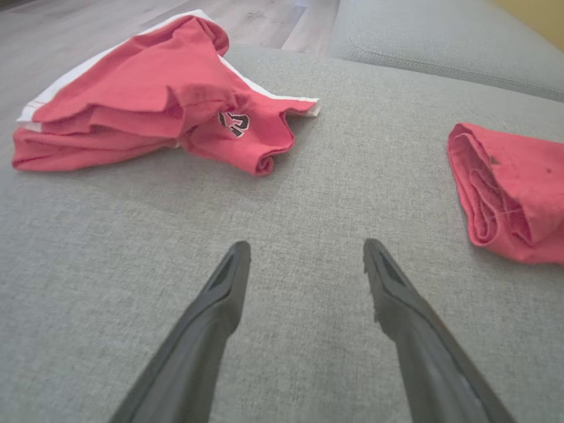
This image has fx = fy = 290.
<question>If I'm looking through this camera, how far away is the garment at (x=528, y=193)? In centimeters, please.</question>
<answer>The garment at (x=528, y=193) sits about 13.9 centimetres away.</answer>
<question>What's the distance to the point at (x=329, y=386) from the camera position? In centimeters, please.</question>
<answer>Maybe 11.9 centimetres.</answer>
<question>camera to the point at (x=57, y=237) distance pls
In centimeters, please.</question>
<answer>It's about 16.5 centimetres away.</answer>
<question>Which is nearer to the camera, would you say: the point at (x=104, y=207) or the point at (x=108, y=288)?</question>
<answer>The closer one is the point at (x=108, y=288).</answer>
